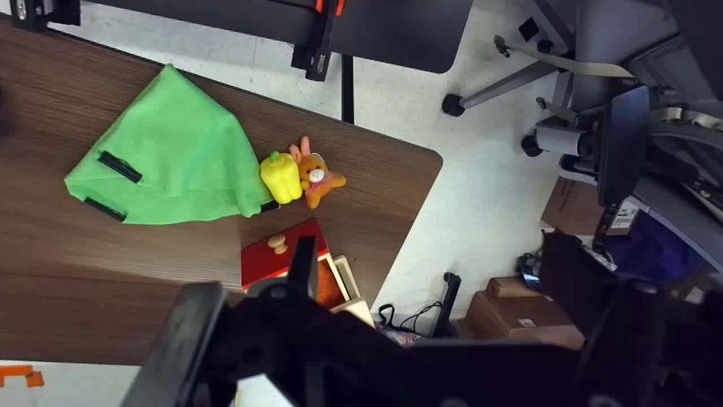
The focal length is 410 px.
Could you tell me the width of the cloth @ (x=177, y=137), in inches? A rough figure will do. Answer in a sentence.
Measured across, the cloth @ (x=177, y=137) comes to 6 in.
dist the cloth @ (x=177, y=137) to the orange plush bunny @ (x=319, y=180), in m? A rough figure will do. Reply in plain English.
Straight-line distance, the cloth @ (x=177, y=137) to the orange plush bunny @ (x=319, y=180): 0.17 m.
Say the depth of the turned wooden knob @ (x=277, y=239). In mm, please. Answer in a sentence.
The turned wooden knob @ (x=277, y=239) appears at a camera distance of 527 mm.
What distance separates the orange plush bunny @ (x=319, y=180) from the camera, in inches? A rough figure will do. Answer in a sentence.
Looking through the camera, the orange plush bunny @ (x=319, y=180) is about 20 in away.
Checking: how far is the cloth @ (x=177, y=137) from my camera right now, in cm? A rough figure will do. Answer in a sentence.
The z-distance from the camera to the cloth @ (x=177, y=137) is 47 cm.
